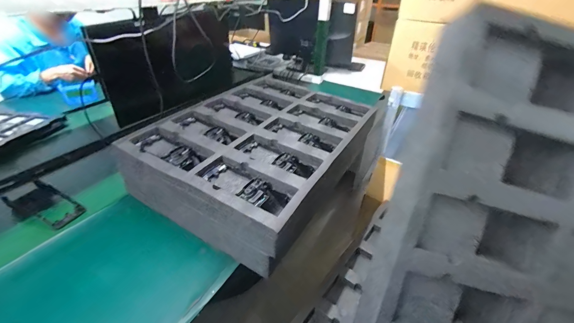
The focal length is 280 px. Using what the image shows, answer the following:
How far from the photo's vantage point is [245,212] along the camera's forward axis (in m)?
0.472

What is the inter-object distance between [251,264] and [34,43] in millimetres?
1473

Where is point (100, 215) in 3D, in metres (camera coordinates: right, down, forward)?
(-0.416, 0.121, 0.620)

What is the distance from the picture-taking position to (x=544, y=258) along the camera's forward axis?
1.336 ft

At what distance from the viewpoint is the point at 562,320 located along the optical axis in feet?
1.351

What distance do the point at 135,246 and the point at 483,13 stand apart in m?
0.713

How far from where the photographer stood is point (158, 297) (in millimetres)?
498

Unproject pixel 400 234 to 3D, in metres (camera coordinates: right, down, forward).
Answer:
(0.162, 0.104, 0.398)

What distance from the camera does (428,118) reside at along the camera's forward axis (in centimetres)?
39.0

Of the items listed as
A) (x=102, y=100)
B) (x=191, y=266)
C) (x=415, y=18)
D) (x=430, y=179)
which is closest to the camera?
(x=430, y=179)

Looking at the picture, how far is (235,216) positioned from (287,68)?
4.223ft

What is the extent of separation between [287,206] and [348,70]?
1308 millimetres

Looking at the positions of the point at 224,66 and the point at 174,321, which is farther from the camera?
the point at 224,66

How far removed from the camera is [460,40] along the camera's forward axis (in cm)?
38.4

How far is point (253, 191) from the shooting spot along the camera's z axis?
0.540 metres

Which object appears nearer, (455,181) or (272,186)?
(455,181)

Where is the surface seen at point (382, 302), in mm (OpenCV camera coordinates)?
(138, 204, 403)

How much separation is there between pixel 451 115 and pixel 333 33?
111.8 cm

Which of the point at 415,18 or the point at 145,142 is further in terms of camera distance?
the point at 415,18

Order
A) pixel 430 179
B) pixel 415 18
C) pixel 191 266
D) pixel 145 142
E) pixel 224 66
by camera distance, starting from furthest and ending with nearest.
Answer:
1. pixel 224 66
2. pixel 415 18
3. pixel 145 142
4. pixel 191 266
5. pixel 430 179

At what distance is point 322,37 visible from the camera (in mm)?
1346

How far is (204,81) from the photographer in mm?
1526

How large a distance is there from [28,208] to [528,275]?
100.0 cm
